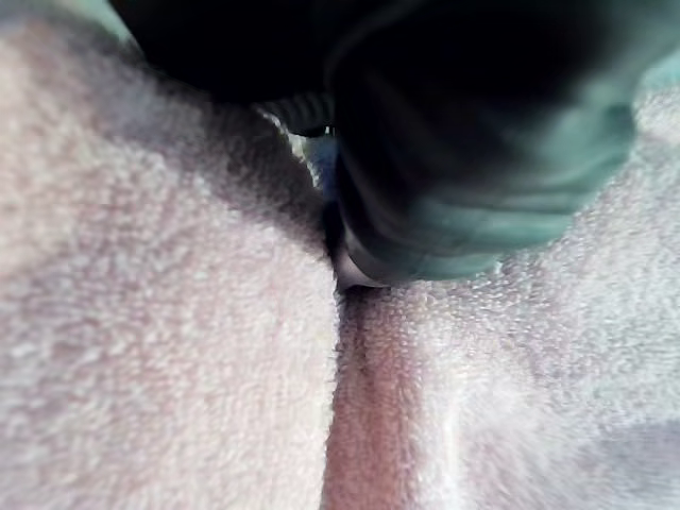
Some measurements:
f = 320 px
Query: Depth check: is the point at (495, 370) in front of the point at (165, 248) from the camera's point of view? Write 1 for yes and 0 for no.
Result: 0
Query: What's the depth to the point at (164, 94) (inches)? Roughly is fine.
Result: 3 inches
Query: Camera distance of the point at (570, 369) (inches)? Roughly is fine.
Result: 3 inches
Query: Quick one: depth of the point at (139, 98) (inches)? Roughly is fine.
Result: 3 inches
Query: How far off is the point at (169, 94) from whoever took this picture (inches)? Roughly is fine.
Result: 3 inches
